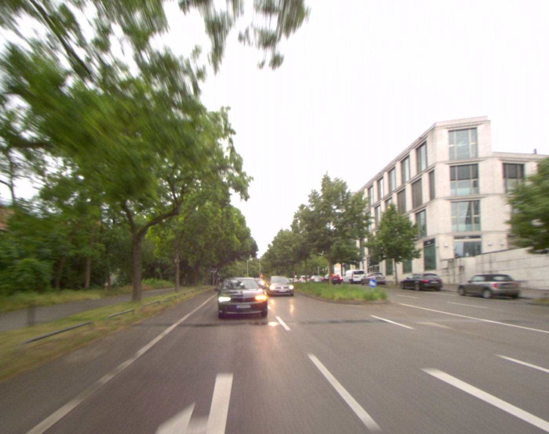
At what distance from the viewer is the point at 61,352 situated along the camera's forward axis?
6267mm

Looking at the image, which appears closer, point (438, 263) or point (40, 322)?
point (40, 322)

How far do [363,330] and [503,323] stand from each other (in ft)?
17.2

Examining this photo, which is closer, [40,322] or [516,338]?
[516,338]

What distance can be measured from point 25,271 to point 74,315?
5086mm

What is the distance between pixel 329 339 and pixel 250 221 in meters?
33.6

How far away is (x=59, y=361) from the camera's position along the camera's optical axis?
596cm

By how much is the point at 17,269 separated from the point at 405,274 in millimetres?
44510

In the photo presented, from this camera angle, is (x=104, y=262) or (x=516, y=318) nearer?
(x=516, y=318)

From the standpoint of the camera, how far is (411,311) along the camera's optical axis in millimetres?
14401

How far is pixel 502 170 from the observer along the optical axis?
41.3m

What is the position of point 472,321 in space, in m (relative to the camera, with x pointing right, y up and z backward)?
(6.39, -3.46, -11.92)

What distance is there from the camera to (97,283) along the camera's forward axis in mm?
24722

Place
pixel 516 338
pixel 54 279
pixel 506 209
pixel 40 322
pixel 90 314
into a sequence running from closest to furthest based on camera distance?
pixel 516 338 < pixel 40 322 < pixel 90 314 < pixel 54 279 < pixel 506 209

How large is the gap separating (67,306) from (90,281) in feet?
26.5

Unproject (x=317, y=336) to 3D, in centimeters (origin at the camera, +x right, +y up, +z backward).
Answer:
(107, -312, -904)

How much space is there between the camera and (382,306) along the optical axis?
16.3 m

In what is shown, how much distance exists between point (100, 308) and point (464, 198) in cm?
3854

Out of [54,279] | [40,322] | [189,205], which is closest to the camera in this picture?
[40,322]

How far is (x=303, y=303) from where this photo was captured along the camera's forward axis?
18753 millimetres

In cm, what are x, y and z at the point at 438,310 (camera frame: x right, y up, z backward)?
(675, -395, -1516)

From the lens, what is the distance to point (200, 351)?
7307 millimetres

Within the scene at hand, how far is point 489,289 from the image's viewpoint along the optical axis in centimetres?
2148
